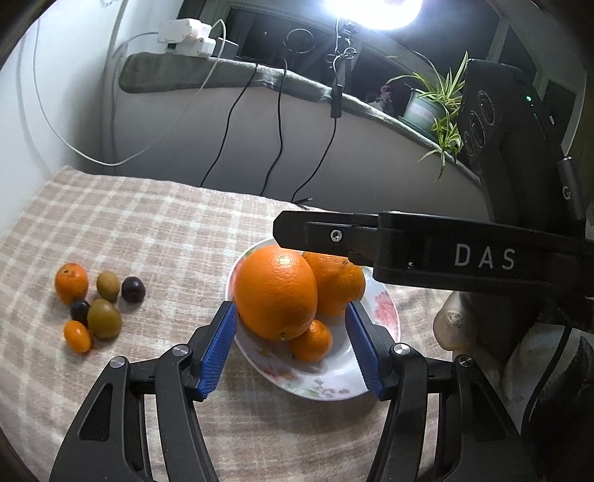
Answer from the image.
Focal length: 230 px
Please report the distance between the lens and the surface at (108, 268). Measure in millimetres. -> ~175 millimetres
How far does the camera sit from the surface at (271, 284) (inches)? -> ~5.7 inches
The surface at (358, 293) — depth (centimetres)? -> ~19.8 centimetres
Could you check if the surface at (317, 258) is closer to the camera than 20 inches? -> yes
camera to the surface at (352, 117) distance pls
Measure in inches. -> ~15.4 inches
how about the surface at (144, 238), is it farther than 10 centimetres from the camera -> yes
